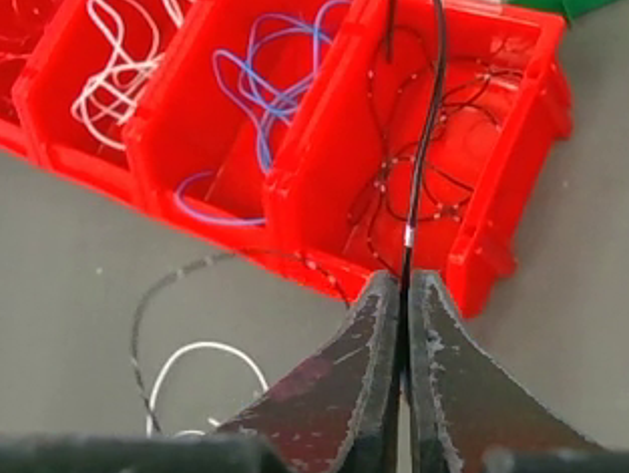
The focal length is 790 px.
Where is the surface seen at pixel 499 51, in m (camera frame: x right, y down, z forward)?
(0.108, -0.108, 0.444)

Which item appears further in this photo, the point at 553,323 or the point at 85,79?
the point at 85,79

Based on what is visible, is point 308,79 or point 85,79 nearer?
point 308,79

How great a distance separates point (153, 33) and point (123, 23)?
0.027 meters

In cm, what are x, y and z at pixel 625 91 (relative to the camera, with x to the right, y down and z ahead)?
(18.4, -8.6, 44.2)

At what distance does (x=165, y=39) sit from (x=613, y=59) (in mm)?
348

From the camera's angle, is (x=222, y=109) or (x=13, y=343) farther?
(x=13, y=343)

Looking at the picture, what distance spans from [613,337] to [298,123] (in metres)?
0.209

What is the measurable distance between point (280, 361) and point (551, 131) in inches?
8.55

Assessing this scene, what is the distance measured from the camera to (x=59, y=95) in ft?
1.944

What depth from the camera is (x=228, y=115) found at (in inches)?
21.81

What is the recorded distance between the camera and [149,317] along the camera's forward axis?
564 mm

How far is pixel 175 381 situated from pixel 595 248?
28.3cm

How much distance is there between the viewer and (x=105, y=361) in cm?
57.0

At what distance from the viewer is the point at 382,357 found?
0.101 metres

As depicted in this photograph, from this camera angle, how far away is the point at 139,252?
58.6 centimetres

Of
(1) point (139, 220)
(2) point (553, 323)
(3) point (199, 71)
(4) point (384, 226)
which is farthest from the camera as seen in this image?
(1) point (139, 220)

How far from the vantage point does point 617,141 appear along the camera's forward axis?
0.436 m

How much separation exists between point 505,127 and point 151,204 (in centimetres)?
25.1

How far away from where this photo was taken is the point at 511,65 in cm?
45.5

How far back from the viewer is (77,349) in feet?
1.922

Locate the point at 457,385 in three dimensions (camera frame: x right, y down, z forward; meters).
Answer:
(0.017, 0.017, 0.091)

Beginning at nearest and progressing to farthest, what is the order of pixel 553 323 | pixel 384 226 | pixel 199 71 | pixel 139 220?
pixel 553 323
pixel 384 226
pixel 199 71
pixel 139 220
